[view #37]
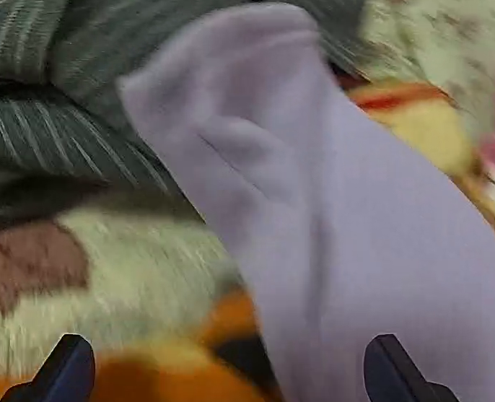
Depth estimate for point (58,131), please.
13.8 centimeters.
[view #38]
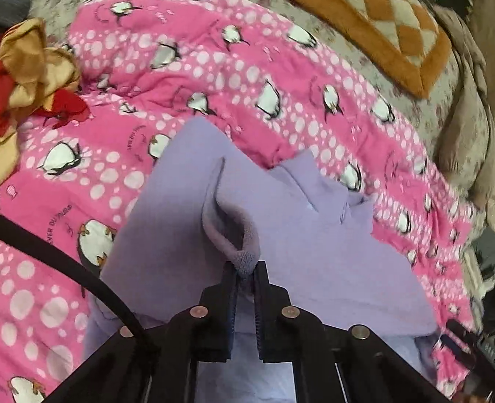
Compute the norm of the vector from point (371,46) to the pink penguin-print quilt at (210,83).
29.4 centimeters.
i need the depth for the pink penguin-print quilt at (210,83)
27.7 centimeters.
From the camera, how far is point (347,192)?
32.1 centimeters.
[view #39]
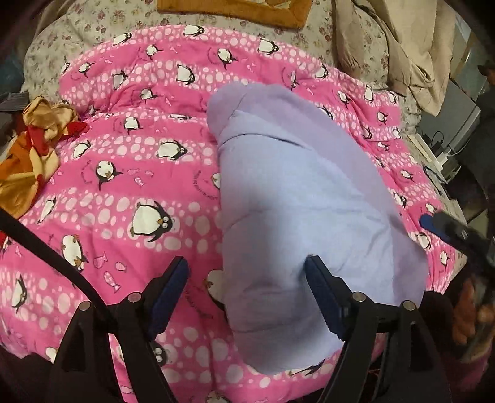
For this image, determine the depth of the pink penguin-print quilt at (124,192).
20.8 centimeters.
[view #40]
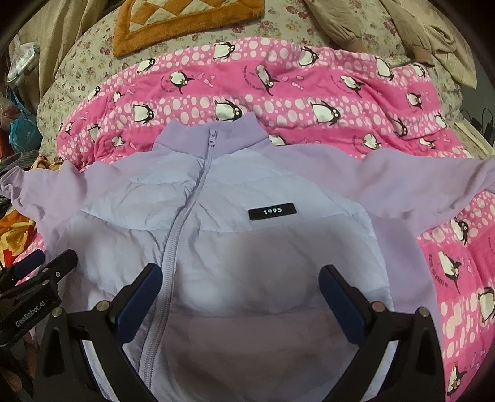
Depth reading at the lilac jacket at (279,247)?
14.0 centimeters.
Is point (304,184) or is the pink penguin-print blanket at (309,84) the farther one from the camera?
The pink penguin-print blanket at (309,84).
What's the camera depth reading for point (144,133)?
32.7 centimeters.
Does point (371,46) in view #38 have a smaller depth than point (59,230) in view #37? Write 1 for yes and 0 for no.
0
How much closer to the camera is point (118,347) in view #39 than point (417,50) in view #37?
22.8 centimeters.
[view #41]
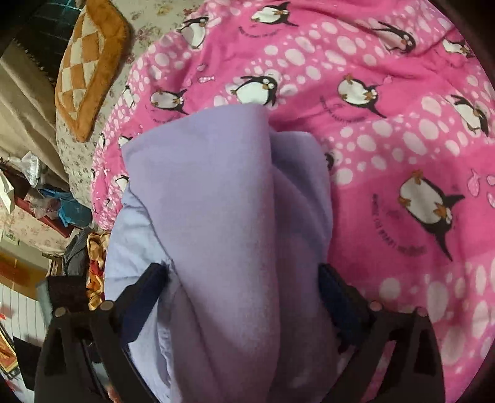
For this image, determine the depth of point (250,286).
8.3 centimeters.
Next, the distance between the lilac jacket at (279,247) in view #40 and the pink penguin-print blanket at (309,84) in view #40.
31.3 centimeters.
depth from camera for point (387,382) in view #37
9.1 centimeters.
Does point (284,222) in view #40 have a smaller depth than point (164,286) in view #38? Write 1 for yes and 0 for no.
0
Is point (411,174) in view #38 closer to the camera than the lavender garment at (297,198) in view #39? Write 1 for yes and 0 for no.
0
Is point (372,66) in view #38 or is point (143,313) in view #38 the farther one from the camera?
Point (372,66) in view #38.
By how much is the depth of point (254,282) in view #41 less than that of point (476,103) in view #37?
22.1 centimeters.
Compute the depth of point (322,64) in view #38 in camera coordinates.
29.4 centimeters.
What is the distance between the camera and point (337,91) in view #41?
14.1 centimeters.
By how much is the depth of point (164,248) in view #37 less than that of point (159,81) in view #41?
2.7 centimeters.
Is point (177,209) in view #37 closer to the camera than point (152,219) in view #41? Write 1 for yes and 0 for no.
0
